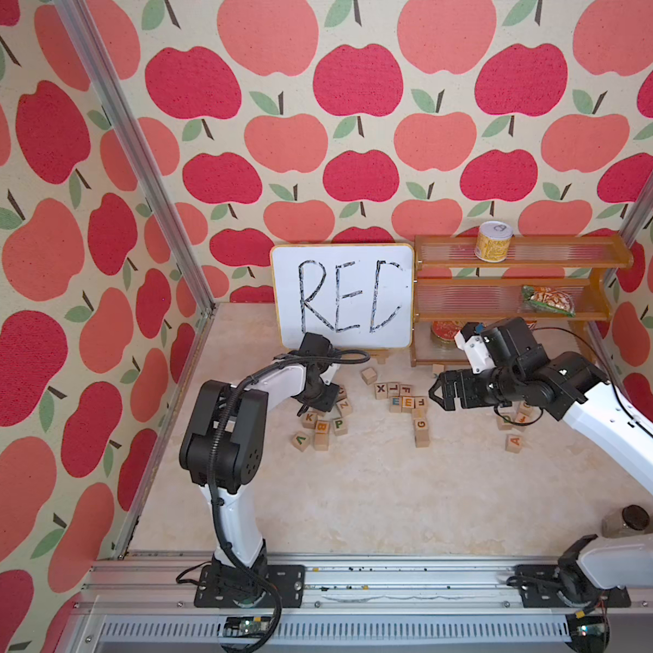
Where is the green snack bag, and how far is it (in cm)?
(550, 298), 95.5 cm
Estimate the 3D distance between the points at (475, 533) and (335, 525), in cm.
29.0
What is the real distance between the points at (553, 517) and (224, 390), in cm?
71.3
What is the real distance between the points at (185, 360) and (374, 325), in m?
0.570
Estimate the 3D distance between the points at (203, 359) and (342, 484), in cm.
52.8
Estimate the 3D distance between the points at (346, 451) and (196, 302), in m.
0.685
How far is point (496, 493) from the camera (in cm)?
87.7
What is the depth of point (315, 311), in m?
1.013
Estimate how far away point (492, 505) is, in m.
0.855
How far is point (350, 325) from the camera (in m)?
1.028
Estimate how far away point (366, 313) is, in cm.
101.6
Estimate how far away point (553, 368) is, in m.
0.523
